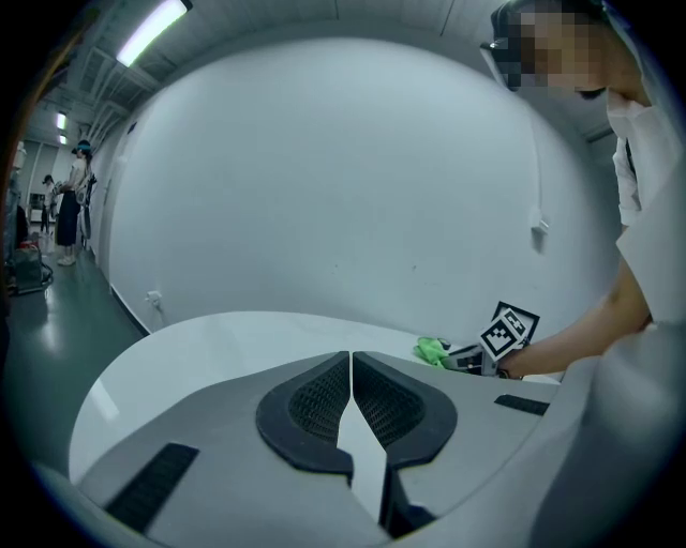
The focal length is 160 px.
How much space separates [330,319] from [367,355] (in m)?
0.383

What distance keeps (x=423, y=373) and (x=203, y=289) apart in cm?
82.8

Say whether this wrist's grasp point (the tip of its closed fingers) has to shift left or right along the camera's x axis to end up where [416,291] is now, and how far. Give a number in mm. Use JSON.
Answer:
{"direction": "right", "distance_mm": 219}

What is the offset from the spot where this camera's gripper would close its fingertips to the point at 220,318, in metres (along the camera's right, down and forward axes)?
(-0.275, 0.043, 0.173)

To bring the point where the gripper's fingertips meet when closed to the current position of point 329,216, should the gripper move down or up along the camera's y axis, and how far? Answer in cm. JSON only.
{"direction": "up", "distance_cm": 23.4}

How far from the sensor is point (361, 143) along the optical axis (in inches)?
18.47

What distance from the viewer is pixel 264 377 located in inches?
2.68

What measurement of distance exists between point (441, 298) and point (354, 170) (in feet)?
1.698

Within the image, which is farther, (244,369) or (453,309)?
(453,309)

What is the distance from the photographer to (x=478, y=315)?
19.65 inches

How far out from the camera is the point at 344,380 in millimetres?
93

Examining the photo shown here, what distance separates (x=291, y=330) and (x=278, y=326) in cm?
3.0

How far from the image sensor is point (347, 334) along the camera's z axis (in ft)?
1.344

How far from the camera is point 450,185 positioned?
463mm

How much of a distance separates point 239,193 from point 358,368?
694 mm

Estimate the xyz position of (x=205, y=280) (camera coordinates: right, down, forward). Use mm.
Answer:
(-604, 35, 559)

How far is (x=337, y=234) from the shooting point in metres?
0.507

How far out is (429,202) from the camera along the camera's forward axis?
0.477 metres

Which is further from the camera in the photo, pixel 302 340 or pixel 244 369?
pixel 302 340

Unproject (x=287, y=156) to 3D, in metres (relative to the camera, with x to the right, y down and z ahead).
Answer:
(-0.214, -0.417, 0.489)

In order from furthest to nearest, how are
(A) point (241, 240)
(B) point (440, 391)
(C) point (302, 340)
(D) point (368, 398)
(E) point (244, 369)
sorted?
(A) point (241, 240) → (C) point (302, 340) → (E) point (244, 369) → (D) point (368, 398) → (B) point (440, 391)

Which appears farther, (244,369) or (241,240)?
(241,240)

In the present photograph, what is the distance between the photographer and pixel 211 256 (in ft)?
1.789

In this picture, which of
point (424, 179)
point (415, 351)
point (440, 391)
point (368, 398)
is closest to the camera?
point (440, 391)

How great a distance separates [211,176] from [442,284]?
1011 mm

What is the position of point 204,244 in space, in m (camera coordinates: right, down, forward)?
(-0.599, -0.118, 0.543)

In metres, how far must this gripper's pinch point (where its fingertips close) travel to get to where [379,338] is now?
0.359
